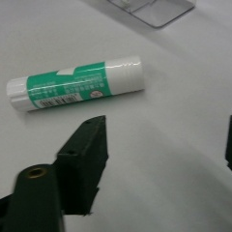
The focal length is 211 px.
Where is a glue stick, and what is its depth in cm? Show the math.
Position in the image: (75, 84)
Endpoints: (8, 97), (142, 72)
Apparent size = sqrt((142 - 8)**2 + (97 - 72)**2) = 136 px
True size ~ 9.8 cm
Depth = focal length * true size / apparent size = 211 * 9.8 / 136 = 15.2 cm
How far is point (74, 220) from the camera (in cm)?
11.6
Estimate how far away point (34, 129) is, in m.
0.154
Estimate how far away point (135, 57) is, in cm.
15.5
